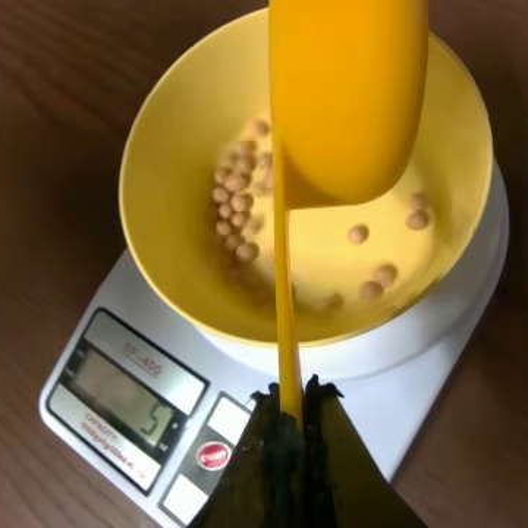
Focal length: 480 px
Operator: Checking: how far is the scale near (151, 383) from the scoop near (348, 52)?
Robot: About 6.3 inches.
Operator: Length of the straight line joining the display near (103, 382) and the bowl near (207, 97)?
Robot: About 5.2 inches.
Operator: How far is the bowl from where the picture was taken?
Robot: About 7.1 inches.
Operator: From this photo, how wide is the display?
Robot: About 0.7 inches.
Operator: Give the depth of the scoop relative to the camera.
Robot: About 4.1 inches.
